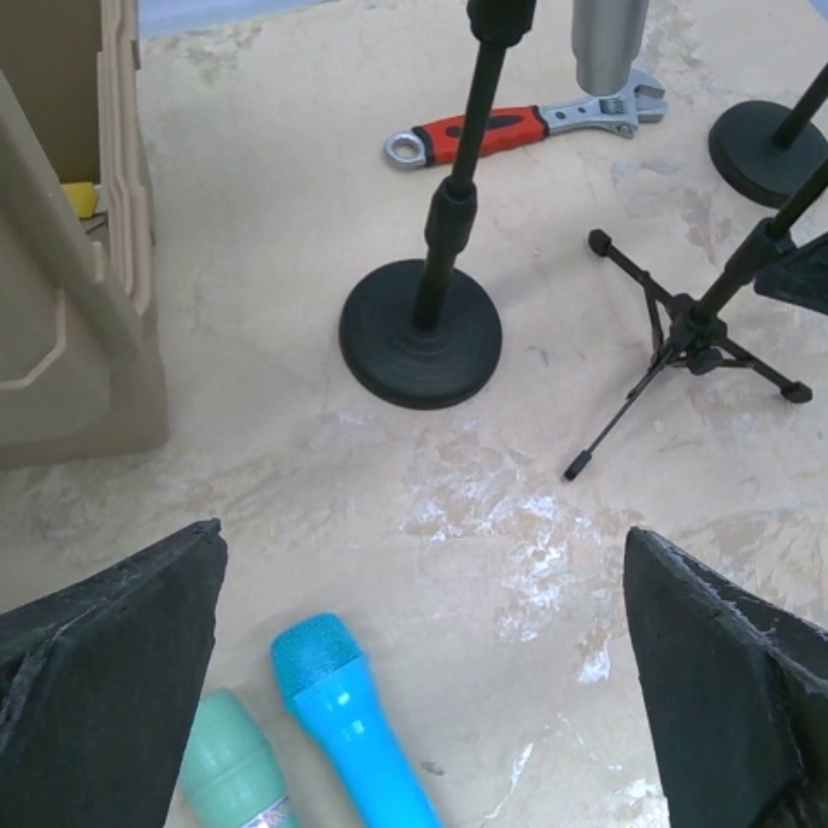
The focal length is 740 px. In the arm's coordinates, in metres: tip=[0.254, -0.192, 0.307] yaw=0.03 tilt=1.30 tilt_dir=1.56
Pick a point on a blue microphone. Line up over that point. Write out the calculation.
Blue microphone: pixel (323, 673)
Going straight down, the gripper lands at: (367, 688)
Offset right in the image ≈ -0.023 m
Offset up in the image ≈ 0.006 m
Image right, in the arm's axes = (cos(yaw), sin(yaw)) = (cos(0.03), sin(0.03)) = (1.000, 0.030)
Image up, in the arm's axes = (-sin(yaw), cos(yaw)) = (-0.030, 1.000)
Move = offset right × image right + offset up × image up = -0.023 × (1.000, 0.030) + 0.006 × (-0.030, 1.000) = (-0.023, 0.005) m
Target = tip + move = (0.254, -0.192) + (-0.023, 0.005) = (0.231, -0.187) m
Distance to move = √((-0.023)² + 0.005²) = 0.024 m
Lined up before moving (within 0.02 m)? 0.024 ≥ 0.02, so no
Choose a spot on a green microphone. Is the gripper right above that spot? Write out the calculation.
Green microphone: pixel (232, 784)
Going straight down, the gripper lands at: (367, 688)
Offset right in the image ≈ -0.060 m
Offset up in the image ≈ -0.044 m
Image right, in the arm's axes = (cos(yaw), sin(yaw)) = (cos(0.03), sin(0.03)) = (1.000, 0.030)
Image up, in the arm's axes = (-sin(yaw), cos(yaw)) = (-0.030, 1.000)
Move = offset right × image right + offset up × image up = -0.060 × (1.000, 0.030) + (-0.044) × (-0.030, 1.000) = (-0.059, -0.046) m
Target = tip + move = (0.254, -0.192) + (-0.059, -0.046) = (0.195, -0.238) m
Distance to move = √((-0.059)² + (-0.046)²) = 0.075 m
Lined up (within 0.02 m)? 0.075 ≥ 0.02, so no
